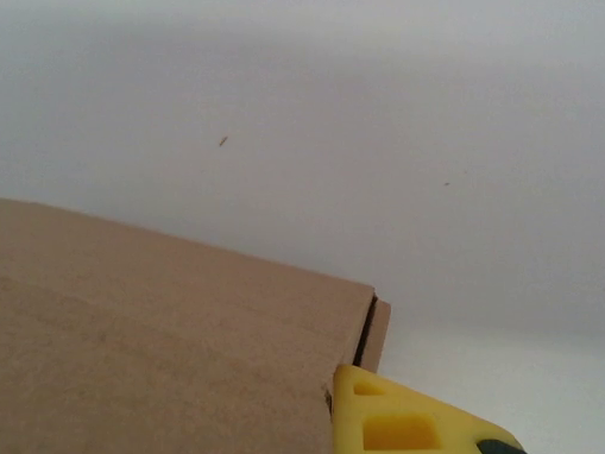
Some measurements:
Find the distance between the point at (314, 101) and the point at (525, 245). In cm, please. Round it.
They're about 10cm apart.

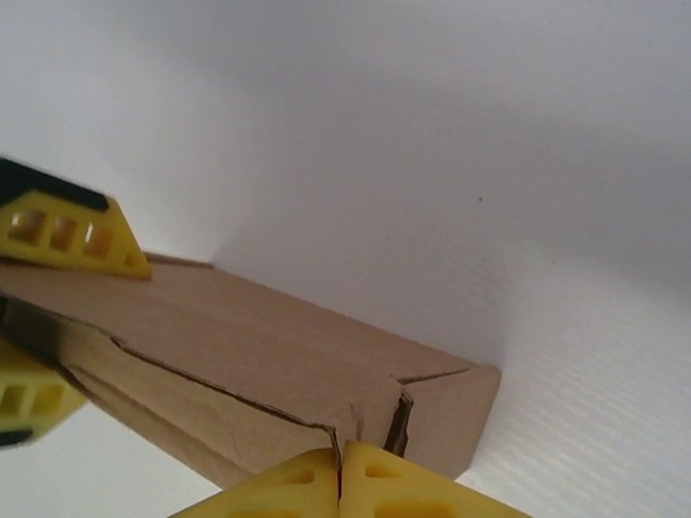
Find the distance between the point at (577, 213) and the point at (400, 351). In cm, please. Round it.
They're about 8cm apart.

